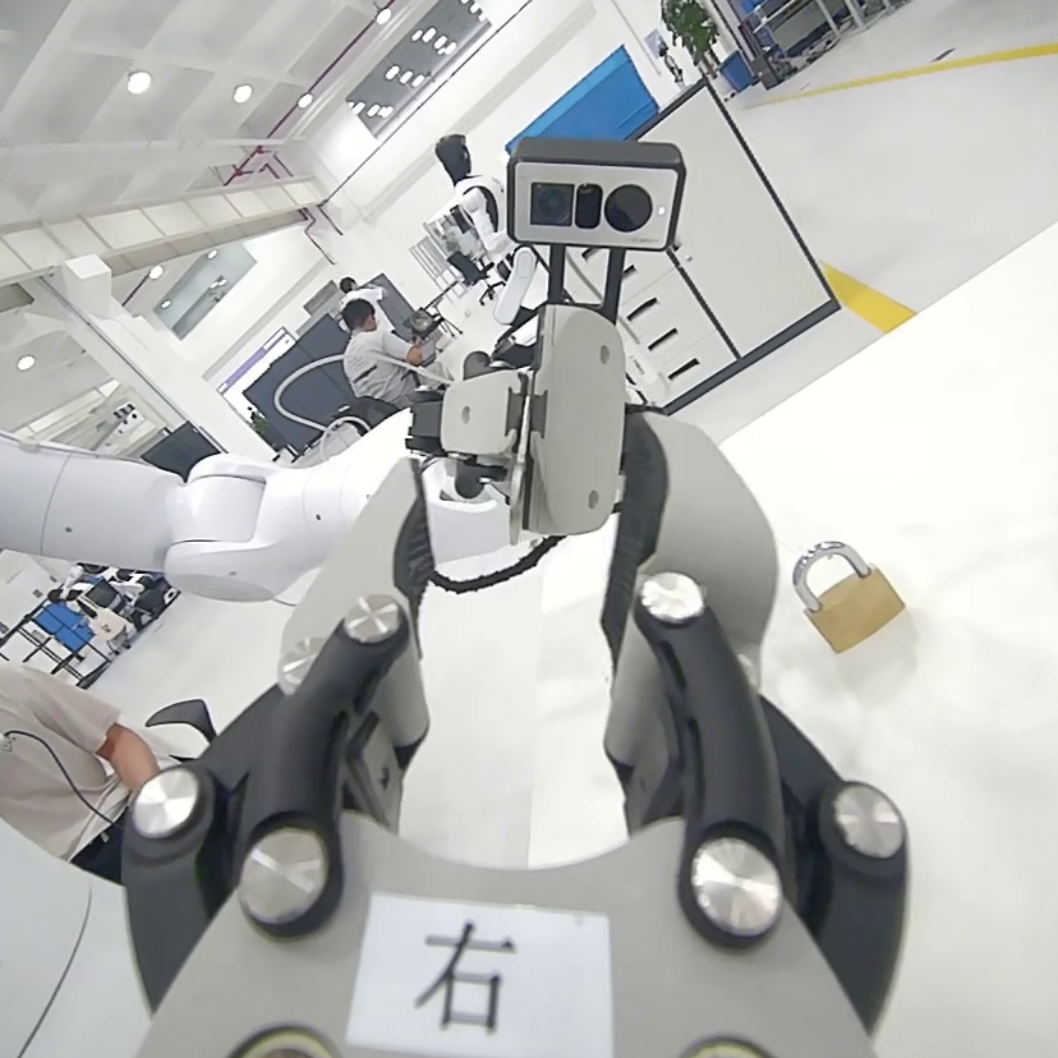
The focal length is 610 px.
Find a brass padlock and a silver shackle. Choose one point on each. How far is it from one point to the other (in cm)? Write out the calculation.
Brass padlock: at (863, 605), depth ≈ 31.2 cm
Silver shackle: at (817, 552), depth ≈ 33.5 cm
Gap across the image ≈ 2.7 cm
Depth gap = 33.5 − 31.2 = 2.3 cm
Distance = √(gap across the image² + depth gap²) = √(2.7² + 2.3²) = 3.5 cm
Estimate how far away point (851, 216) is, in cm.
263.3
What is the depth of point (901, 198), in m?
2.40
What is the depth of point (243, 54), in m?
4.93
